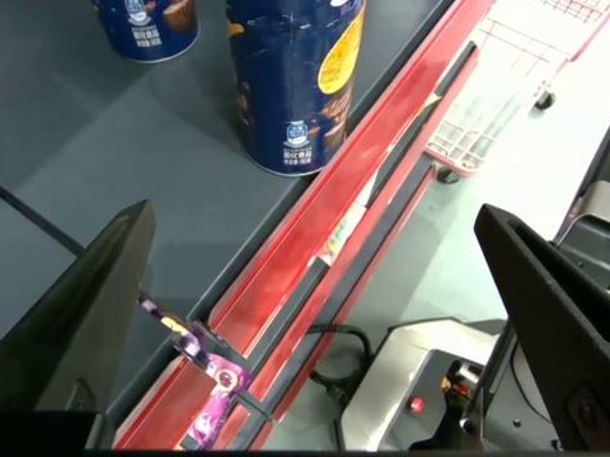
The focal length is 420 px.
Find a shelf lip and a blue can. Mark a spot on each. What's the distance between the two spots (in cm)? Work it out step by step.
Shelf lip: at (252, 302), depth ≈ 23.6 cm
Blue can: at (294, 36), depth ≈ 17.4 cm
Difference across the image ≈ 12.3 cm
Depth difference = 23.6 − 17.4 = 6.2 cm
Distance = √(difference across the image² + depth difference²) = √(12.3² + 6.2²) = 13.8 cm
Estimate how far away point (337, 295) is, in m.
1.078
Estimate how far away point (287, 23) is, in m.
0.170
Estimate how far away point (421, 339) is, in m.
0.942
